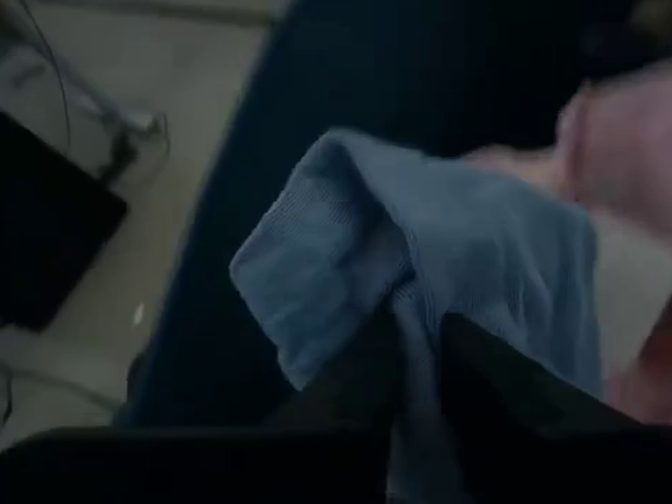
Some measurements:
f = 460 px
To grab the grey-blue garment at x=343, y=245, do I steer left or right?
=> Left
